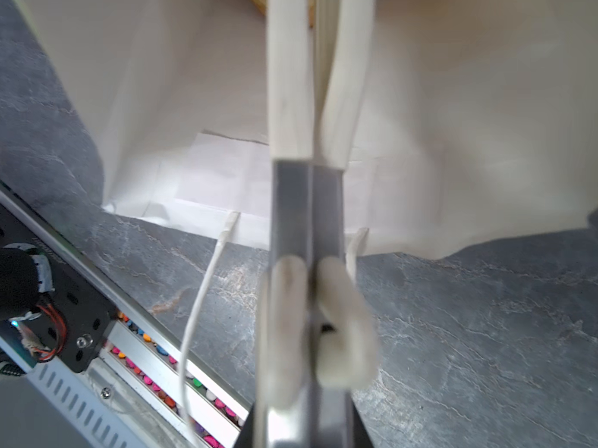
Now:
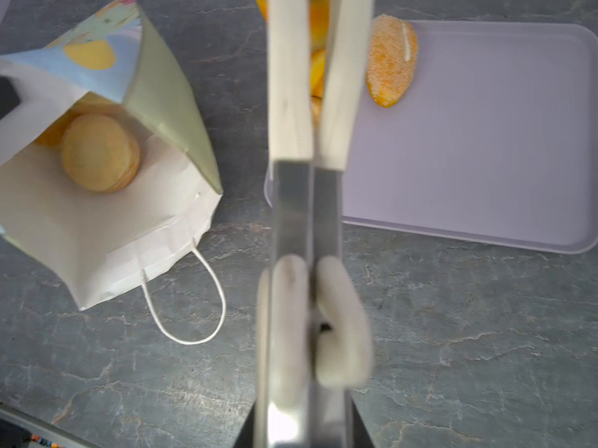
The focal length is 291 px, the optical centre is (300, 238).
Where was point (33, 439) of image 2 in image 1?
[120, 318]
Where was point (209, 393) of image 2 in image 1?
[393, 370]
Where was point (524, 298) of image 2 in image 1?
out of view
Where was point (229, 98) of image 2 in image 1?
out of view
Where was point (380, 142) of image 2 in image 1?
out of view
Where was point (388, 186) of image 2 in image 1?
out of view
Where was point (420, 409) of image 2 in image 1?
out of view
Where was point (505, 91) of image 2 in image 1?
out of view
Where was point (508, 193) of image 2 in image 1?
out of view
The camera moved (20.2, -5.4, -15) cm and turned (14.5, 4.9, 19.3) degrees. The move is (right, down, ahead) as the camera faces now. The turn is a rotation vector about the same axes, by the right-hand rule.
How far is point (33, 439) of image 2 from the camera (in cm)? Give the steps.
Match in image 1: (120, 318)
Lens distortion: small, but non-square pixels can throw off triangulation
Depth by eye ≈ 38.2 cm
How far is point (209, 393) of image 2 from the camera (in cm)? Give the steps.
Match in image 1: (393, 370)
Lens distortion: small, but non-square pixels can throw off triangulation
Depth by eye ≈ 35.3 cm
